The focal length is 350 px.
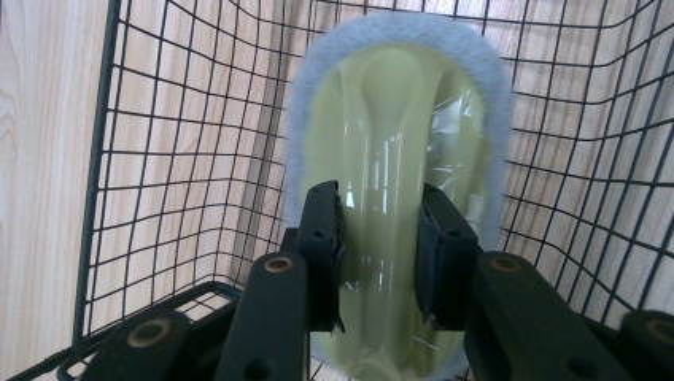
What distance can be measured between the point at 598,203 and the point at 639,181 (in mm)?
14

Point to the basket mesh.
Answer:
(104, 159)

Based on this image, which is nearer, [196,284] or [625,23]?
[625,23]

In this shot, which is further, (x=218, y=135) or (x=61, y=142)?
(x=61, y=142)

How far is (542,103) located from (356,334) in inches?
4.35

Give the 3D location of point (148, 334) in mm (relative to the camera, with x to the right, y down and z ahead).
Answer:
(-30, 24, 56)

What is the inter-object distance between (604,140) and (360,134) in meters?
0.087

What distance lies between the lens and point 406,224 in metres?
0.086

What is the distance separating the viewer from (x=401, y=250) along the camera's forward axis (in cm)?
8.6

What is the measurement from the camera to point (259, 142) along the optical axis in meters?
0.176

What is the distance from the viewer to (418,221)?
0.285ft

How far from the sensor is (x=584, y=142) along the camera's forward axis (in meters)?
0.127

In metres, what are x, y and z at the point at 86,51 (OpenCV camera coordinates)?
(-0.155, -0.087, 0.213)

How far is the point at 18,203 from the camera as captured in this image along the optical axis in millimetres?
252

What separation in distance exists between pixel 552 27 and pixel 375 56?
8.6cm

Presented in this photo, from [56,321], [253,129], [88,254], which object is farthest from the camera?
[56,321]

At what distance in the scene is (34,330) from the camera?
259mm

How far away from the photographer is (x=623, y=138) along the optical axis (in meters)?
0.123
